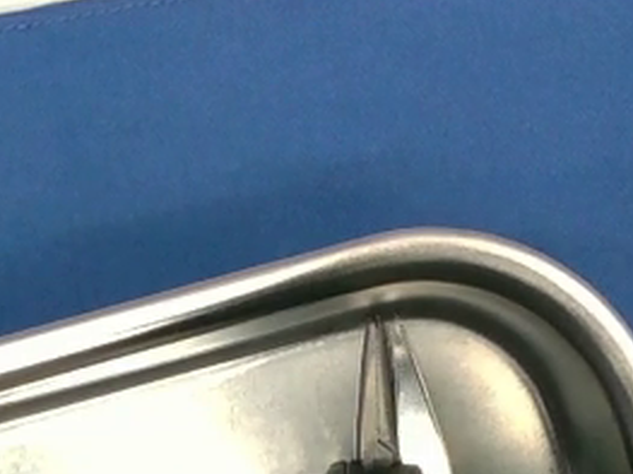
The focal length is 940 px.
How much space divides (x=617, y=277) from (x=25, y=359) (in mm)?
94

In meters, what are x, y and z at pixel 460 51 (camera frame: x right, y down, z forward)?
(0.024, -0.031, 0.159)

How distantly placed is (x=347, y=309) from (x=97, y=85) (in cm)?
5.7

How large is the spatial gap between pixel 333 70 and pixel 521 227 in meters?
0.04

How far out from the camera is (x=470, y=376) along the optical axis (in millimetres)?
149

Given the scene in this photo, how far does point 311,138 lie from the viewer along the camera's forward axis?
15.9 cm

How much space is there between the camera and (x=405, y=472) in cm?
13.7

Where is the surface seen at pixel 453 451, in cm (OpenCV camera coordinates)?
(2.2, 3.4, 14.7)

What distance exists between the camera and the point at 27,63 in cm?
16.6

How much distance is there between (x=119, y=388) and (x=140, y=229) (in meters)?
0.03

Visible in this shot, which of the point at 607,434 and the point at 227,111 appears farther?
the point at 227,111

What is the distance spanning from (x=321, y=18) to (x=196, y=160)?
0.03 m

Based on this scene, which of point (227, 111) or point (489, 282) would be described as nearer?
point (489, 282)

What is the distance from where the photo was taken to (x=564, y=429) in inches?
5.74

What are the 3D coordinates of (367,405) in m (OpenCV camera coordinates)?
(0.008, 0.027, 0.149)

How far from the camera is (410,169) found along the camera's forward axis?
157 millimetres

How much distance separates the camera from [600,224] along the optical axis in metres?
0.15

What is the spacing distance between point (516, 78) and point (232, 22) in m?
0.05

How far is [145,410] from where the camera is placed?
153 millimetres

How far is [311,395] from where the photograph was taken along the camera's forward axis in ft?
0.49
